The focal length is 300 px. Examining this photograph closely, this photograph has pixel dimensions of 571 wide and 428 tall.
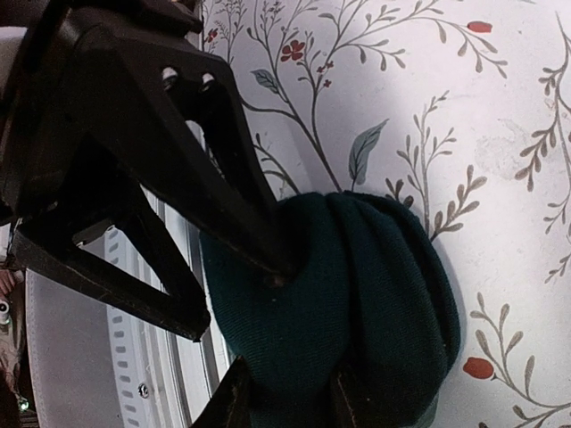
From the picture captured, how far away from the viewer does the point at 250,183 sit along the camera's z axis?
9.5 centimetres

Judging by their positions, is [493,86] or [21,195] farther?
[493,86]

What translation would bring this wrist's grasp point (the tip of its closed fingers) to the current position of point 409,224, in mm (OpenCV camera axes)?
(40, -48, 3)

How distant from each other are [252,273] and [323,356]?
33 mm

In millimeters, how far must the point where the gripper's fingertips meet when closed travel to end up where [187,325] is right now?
40

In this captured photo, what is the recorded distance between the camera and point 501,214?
0.272 ft

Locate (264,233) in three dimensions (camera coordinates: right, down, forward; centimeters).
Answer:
(-0.6, 0.6, 8.3)

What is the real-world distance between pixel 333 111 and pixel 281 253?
0.073m

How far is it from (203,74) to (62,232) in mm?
72

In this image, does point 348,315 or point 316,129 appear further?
point 316,129

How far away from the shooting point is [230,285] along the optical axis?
3.65 inches

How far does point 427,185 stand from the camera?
99mm

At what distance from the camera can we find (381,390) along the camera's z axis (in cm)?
8.1

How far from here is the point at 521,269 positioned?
0.076 meters

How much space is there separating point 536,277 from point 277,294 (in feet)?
0.274

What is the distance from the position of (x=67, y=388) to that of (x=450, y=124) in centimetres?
41.3

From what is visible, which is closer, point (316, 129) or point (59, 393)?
point (316, 129)

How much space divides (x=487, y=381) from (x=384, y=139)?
0.314 feet

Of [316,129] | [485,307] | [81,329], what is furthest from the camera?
[81,329]

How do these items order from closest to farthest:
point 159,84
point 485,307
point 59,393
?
point 159,84, point 485,307, point 59,393

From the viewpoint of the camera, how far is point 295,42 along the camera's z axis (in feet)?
0.488

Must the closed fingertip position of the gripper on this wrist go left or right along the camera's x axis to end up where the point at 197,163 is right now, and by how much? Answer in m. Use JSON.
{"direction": "left", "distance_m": 0.022}

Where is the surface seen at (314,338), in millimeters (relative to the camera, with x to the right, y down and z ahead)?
(8, 36, 81)

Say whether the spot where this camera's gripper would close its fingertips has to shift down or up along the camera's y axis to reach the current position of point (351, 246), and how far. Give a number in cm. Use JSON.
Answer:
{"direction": "up", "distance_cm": 4.1}

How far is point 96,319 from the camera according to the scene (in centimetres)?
20.9

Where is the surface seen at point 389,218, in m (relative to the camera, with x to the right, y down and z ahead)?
(0.035, 0.002, 0.099)

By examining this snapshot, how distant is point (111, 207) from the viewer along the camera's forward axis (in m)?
0.109
